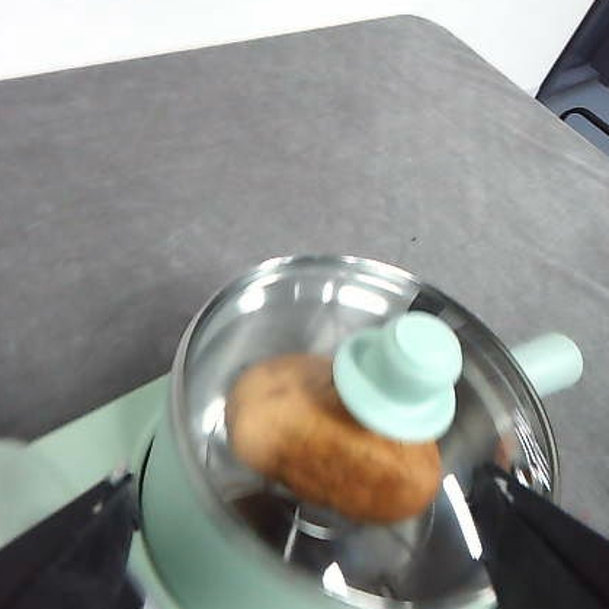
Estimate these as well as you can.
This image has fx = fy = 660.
Question: Check whether the camera can see an orange-brown potato. Yes or no?
Answer: yes

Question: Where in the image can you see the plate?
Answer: I don't see the plate anywhere in the frame.

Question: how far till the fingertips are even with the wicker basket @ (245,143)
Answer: I can't tell, because I don't see any wicker basket.

